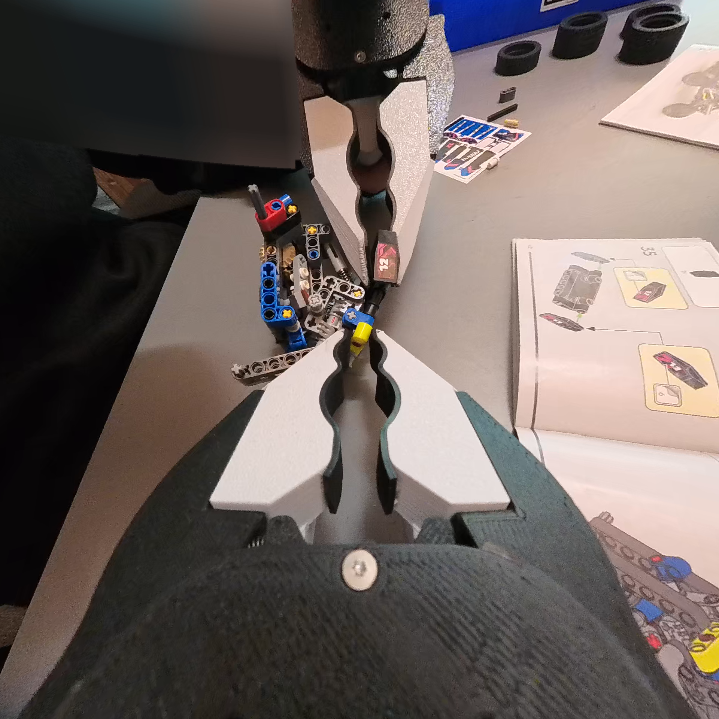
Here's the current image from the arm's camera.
The distance between the lens and the spot at (536, 659) is 4.1 centimeters.
Along the camera's viewing axis, the spot at (617, 539) is 11.2 centimeters out.
The spot at (468, 65) has a depth from the camera of 35.7 centimeters.
In camera coordinates, the spot at (503, 263) has a depth of 20.6 centimeters.
